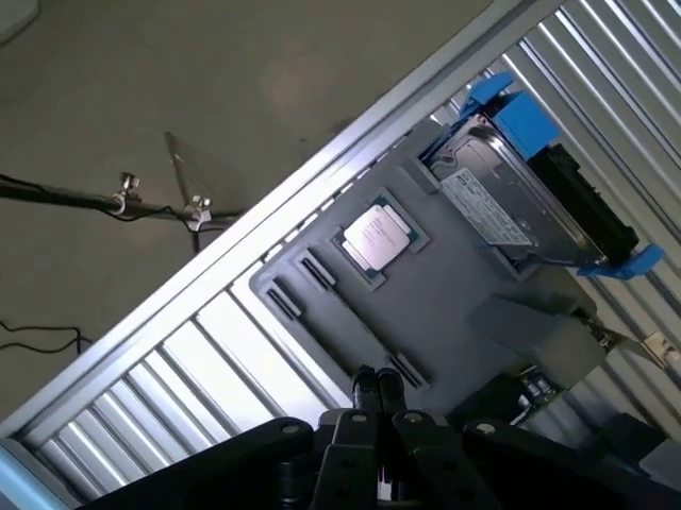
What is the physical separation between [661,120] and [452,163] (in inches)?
9.09

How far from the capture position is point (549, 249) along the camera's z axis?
231 mm

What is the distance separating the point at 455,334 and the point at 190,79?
1169 mm

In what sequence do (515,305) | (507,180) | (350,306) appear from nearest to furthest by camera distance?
(507,180), (515,305), (350,306)

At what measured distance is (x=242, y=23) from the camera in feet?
3.958

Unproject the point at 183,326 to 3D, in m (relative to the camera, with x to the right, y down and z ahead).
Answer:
(-0.133, 0.057, 0.355)

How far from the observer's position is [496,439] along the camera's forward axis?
0.096 metres

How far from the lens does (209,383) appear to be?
0.356m

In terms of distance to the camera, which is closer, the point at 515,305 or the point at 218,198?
the point at 515,305

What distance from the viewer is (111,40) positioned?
47.66 inches

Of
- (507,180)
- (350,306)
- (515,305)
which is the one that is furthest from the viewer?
(350,306)

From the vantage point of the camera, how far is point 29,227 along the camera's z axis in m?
1.214

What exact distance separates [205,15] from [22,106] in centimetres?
60.0

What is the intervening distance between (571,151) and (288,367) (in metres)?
0.302

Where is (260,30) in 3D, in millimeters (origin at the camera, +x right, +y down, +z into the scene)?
(-231, -667, 1206)

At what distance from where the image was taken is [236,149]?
1.205m

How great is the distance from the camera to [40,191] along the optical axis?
1.169 ft

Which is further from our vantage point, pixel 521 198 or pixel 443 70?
pixel 443 70

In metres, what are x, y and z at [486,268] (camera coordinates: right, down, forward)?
(0.120, 0.007, 0.342)

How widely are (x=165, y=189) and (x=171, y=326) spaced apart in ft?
3.164

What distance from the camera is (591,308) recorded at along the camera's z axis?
345mm

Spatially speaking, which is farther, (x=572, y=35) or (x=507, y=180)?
(x=572, y=35)

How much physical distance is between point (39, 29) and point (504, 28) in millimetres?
1423
